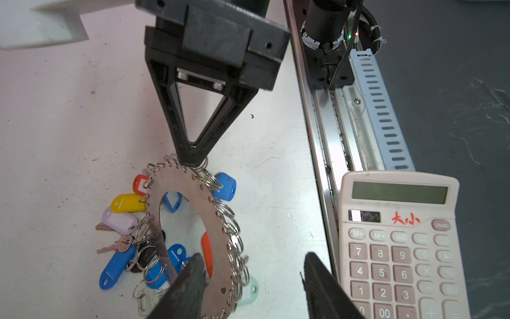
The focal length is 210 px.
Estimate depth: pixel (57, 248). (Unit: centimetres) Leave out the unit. 24.3
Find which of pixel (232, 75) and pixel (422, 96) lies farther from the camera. pixel (422, 96)
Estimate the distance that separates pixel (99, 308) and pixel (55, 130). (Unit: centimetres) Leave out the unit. 23.3
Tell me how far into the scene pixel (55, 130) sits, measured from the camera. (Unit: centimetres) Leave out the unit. 29.4
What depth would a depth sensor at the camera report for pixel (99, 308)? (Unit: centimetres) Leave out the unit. 22.4
